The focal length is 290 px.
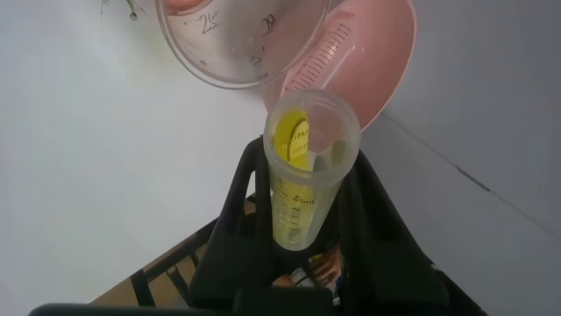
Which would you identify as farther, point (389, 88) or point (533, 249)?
point (533, 249)

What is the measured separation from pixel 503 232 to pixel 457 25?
0.271m

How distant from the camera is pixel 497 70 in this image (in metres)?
0.264

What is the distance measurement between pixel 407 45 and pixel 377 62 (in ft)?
0.109

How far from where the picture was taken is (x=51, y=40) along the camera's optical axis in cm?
16.8

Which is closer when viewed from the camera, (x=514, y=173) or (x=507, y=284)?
(x=514, y=173)

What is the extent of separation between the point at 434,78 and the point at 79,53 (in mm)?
345

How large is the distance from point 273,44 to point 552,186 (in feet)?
1.001

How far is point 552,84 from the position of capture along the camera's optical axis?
0.232 m

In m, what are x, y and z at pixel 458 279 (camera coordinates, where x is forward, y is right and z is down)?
(0.500, 0.320, 0.210)

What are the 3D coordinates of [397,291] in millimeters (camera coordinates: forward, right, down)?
(64, 27, 29)

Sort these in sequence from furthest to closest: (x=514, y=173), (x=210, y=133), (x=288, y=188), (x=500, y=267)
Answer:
(x=500, y=267)
(x=514, y=173)
(x=210, y=133)
(x=288, y=188)

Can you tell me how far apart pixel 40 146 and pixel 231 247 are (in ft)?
0.666

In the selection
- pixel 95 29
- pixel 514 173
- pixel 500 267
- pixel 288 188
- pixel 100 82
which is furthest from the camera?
pixel 500 267

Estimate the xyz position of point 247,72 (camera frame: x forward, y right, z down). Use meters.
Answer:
(0.264, -0.029, -0.082)

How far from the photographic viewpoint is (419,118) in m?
0.390

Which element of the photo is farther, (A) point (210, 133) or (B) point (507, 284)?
(B) point (507, 284)

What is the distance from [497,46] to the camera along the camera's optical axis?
25.3 centimetres

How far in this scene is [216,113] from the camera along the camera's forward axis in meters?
0.273

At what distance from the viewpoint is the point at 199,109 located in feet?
0.851

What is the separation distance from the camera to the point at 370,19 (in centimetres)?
25.7

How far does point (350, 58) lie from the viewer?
0.295 meters

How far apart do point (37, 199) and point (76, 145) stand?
0.058 metres
